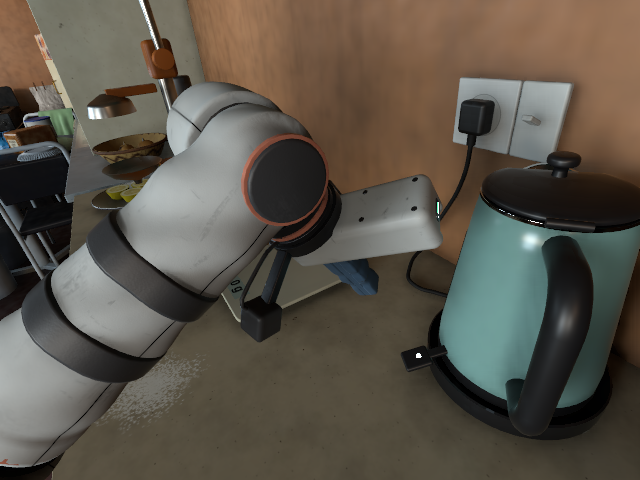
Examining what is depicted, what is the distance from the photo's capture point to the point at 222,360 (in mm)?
435

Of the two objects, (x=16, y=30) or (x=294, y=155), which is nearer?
(x=294, y=155)

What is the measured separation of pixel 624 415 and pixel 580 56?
13.93 inches

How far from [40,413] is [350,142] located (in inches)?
25.83

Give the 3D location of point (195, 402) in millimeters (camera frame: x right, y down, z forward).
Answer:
(-141, 184, 387)

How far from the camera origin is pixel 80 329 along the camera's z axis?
0.468 feet

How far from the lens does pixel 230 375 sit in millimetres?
415

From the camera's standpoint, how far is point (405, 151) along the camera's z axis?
0.582 meters

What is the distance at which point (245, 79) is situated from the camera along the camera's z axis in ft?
3.578

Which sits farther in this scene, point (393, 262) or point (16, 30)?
point (16, 30)

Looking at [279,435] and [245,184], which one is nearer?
[245,184]

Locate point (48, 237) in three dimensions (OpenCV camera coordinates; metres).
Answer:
(-2.159, -0.020, 2.724)

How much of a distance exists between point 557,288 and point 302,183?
0.174 m

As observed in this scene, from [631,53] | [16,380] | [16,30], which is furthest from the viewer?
[16,30]

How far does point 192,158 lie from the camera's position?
0.153 meters

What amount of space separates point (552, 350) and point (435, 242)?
0.321 feet

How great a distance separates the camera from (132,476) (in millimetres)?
325

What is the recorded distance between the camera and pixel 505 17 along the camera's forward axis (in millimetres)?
380

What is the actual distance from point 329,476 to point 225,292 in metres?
0.295

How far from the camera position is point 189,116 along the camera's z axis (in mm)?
185

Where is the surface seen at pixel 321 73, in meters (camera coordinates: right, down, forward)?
(0.003, -0.350, 0.719)

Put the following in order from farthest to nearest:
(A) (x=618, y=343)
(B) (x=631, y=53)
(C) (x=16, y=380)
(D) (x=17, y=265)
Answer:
(D) (x=17, y=265) → (A) (x=618, y=343) → (B) (x=631, y=53) → (C) (x=16, y=380)

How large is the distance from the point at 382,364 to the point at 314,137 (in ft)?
1.930
